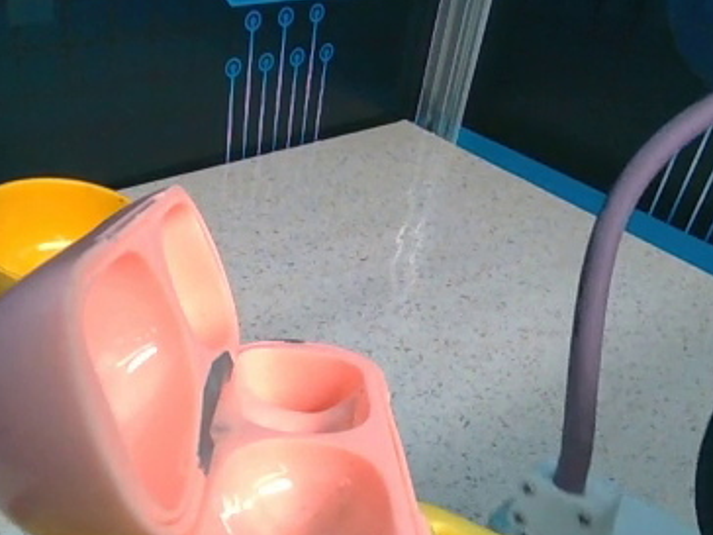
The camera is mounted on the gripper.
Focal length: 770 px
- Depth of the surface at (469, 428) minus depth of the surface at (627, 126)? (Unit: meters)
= -0.290
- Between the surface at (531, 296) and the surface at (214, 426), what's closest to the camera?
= surface at (214, 426)
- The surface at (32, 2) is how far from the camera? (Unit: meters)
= 0.508
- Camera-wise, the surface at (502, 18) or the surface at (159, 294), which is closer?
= surface at (159, 294)
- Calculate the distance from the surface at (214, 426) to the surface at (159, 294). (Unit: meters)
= 0.014
